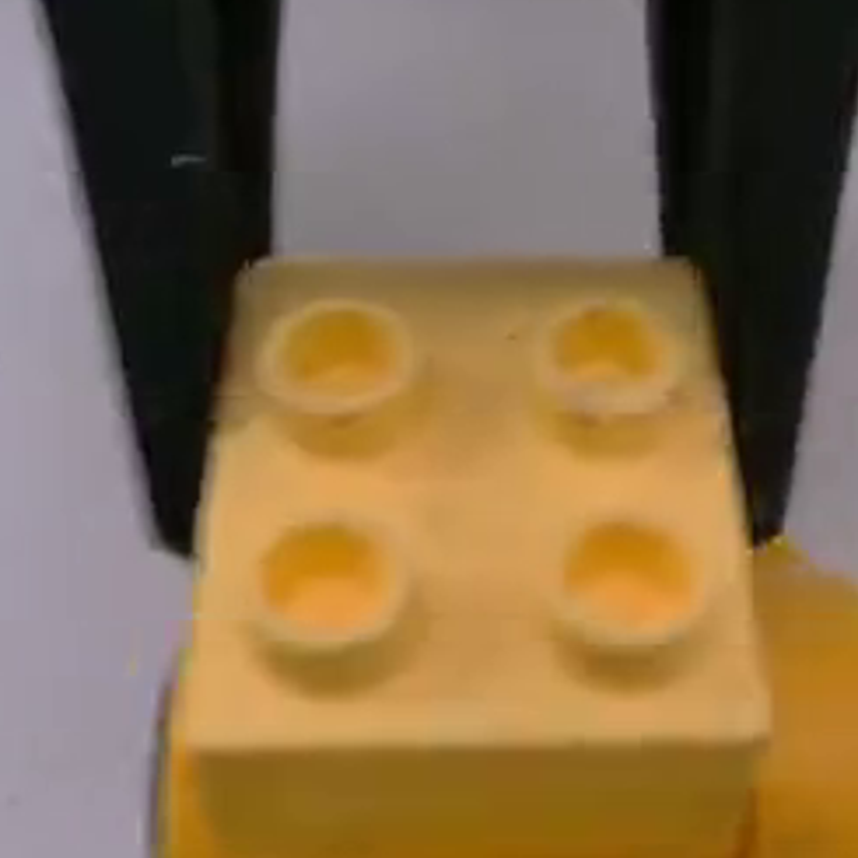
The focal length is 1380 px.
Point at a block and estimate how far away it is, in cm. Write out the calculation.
Pixel: (478, 649)
Endpoints: (201, 563), (747, 563)
Apparent span = 747 - 201 = 546 px
Real span ≈ 3.2 cm
Depth = focal length * real span / apparent span = 1380 * 3.2 / 546 = 8.1 cm
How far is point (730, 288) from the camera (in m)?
0.087
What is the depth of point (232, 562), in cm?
8.0
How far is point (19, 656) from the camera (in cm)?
14.3
